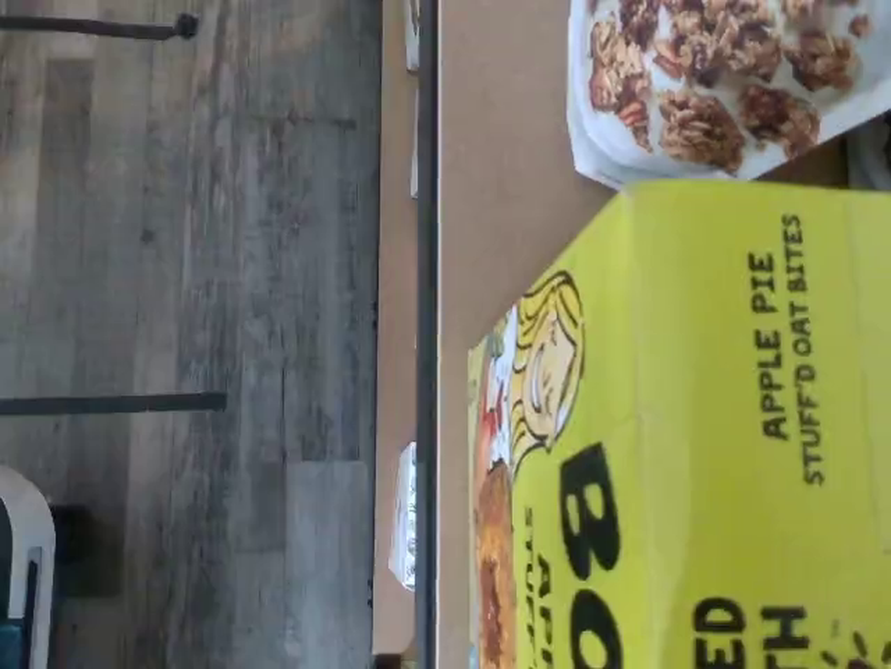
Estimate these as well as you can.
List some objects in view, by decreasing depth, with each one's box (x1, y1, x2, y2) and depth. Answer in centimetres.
white chair: [0, 466, 56, 669], 64.9 cm
white granola bag: [568, 0, 891, 183], 24.0 cm

